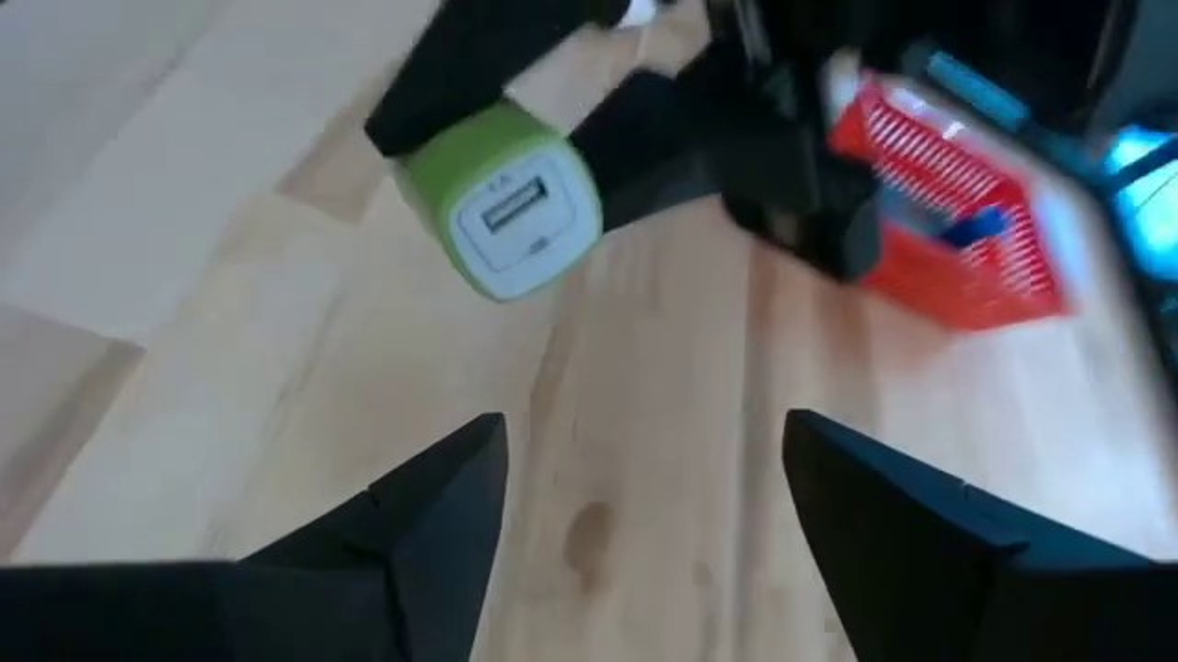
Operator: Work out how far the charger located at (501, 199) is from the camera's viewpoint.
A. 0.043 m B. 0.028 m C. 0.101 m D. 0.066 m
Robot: C
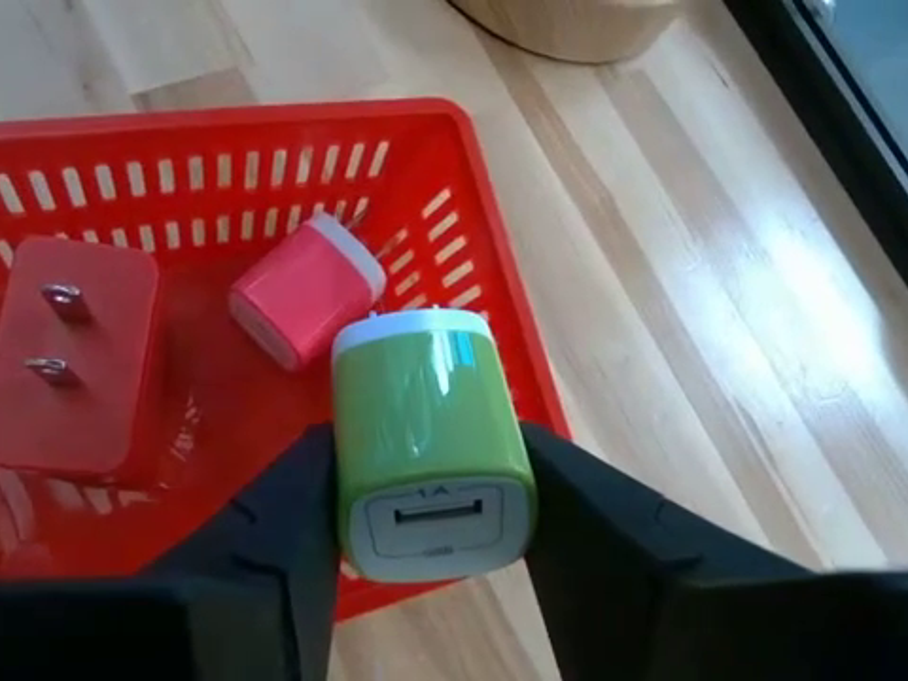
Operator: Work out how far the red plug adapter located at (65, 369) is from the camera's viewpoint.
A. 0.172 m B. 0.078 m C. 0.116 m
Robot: C
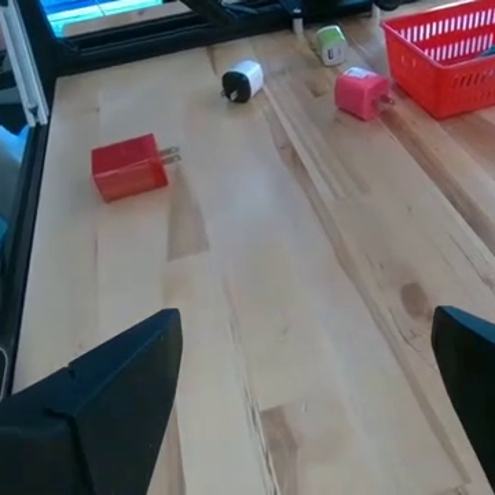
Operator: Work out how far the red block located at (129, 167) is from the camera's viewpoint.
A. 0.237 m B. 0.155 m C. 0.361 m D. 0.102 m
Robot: C
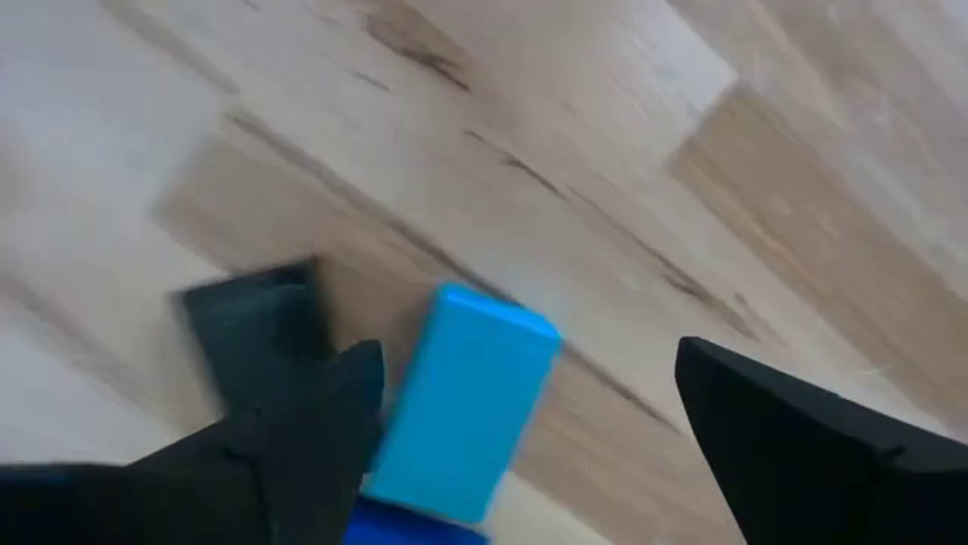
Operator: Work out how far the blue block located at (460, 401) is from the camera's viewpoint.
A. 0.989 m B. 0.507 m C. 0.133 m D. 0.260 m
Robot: C
